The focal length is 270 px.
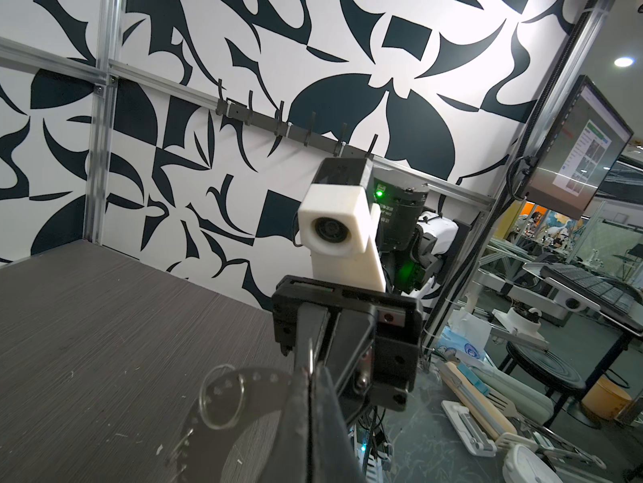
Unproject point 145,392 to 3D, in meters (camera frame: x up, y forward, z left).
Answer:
(-0.232, 0.438, 0.291)

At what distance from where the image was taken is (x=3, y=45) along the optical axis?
43.8 cm

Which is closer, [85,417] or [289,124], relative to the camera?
[85,417]

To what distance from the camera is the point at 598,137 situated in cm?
57.9

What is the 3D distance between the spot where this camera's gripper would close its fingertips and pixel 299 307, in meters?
0.078

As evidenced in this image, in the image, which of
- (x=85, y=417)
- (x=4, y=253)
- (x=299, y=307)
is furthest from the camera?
(x=4, y=253)

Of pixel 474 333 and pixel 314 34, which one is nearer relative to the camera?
pixel 314 34

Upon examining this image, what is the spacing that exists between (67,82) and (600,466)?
1.427 metres

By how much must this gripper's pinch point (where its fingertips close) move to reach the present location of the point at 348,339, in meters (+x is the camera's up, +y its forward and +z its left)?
(-0.004, 0.057, -0.020)

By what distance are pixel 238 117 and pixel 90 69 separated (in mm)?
361

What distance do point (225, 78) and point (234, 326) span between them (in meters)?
0.572

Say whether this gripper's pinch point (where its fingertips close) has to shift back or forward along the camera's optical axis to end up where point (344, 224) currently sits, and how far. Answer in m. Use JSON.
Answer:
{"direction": "forward", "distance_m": 0.034}

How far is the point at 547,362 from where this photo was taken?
1.407 metres

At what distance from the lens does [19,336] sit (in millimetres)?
439

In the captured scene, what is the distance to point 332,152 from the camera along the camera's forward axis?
2.155 ft

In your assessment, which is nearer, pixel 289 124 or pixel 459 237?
pixel 459 237

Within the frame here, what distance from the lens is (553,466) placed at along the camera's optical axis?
0.588 metres

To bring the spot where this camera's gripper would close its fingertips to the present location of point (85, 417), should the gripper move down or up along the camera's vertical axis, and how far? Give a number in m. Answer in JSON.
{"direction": "down", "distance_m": 0.188}

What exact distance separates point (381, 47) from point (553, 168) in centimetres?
43.2

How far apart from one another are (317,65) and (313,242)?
2.047 feet

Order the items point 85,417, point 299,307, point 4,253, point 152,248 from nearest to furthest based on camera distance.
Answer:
point 299,307 → point 85,417 → point 4,253 → point 152,248

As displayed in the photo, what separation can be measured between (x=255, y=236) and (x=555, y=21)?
828 mm

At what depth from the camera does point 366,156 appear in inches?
25.49

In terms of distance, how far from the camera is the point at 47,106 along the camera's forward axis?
561 mm

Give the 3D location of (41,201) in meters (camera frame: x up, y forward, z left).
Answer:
(0.091, 0.617, 0.681)

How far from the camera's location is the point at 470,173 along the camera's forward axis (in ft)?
2.213

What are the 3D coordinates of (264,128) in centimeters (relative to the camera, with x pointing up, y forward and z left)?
(26.2, 64.8, 14.1)
